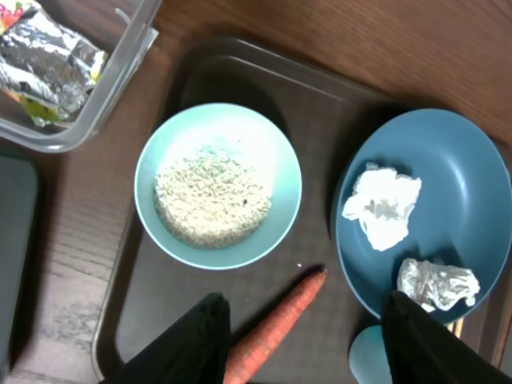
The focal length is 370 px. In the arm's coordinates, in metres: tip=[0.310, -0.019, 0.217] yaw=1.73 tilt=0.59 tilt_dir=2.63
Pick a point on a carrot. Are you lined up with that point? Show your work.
Carrot: pixel (253, 349)
Going straight down, the gripper lands at: (201, 223)
Offset right in the picture ≈ 0.041 m
Offset up in the picture ≈ -0.105 m
Picture right, in the arm's axes = (cos(yaw), sin(yaw)) = (cos(1.73), sin(1.73)) = (-0.159, 0.987)
Picture up, in the arm's axes = (-sin(yaw), cos(yaw)) = (-0.987, -0.159)
Move = offset right · picture right + offset up · picture up = 0.041 · (-0.159, 0.987) + (-0.105) · (-0.987, -0.159) = (0.097, 0.057) m
Goal = tip + move = (0.310, -0.019) + (0.097, 0.057) = (0.407, 0.038) m
Length of the move = √(0.097² + 0.057²) = 0.113 m
Lined up (within 0.02 m)? 0.113 ≥ 0.02, so no
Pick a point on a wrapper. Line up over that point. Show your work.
Wrapper: pixel (432, 283)
Going straight down, the gripper lands at: (201, 223)
Offset right in the picture ≈ 0.208 m
Offset up in the picture ≈ -0.062 m
Picture right, in the arm's axes = (cos(yaw), sin(yaw)) = (cos(1.73), sin(1.73)) = (-0.159, 0.987)
Picture up, in the arm's axes = (-sin(yaw), cos(yaw)) = (-0.987, -0.159)
Move = offset right · picture right + offset up · picture up = 0.208 · (-0.159, 0.987) + (-0.062) · (-0.987, -0.159) = (0.028, 0.215) m
Goal = tip + move = (0.310, -0.019) + (0.028, 0.215) = (0.338, 0.196) m
Length of the move = √(0.028² + 0.215²) = 0.217 m
Lined up before moving (within 0.02 m)? 0.217 ≥ 0.02, so no
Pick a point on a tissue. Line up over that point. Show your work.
Tissue: pixel (381, 202)
Going straight down, the gripper lands at: (201, 223)
Offset right in the picture ≈ 0.157 m
Offset up in the picture ≈ 0.014 m
Picture right, in the arm's axes = (cos(yaw), sin(yaw)) = (cos(1.73), sin(1.73)) = (-0.159, 0.987)
Picture up, in the arm's axes = (-sin(yaw), cos(yaw)) = (-0.987, -0.159)
Move = offset right · picture right + offset up · picture up = 0.157 · (-0.159, 0.987) + 0.014 · (-0.987, -0.159) = (-0.039, 0.153) m
Goal = tip + move = (0.310, -0.019) + (-0.039, 0.153) = (0.271, 0.134) m
Length of the move = √((-0.039)² + 0.153²) = 0.158 m
Lined up before moving (within 0.02 m)? 0.158 ≥ 0.02, so no
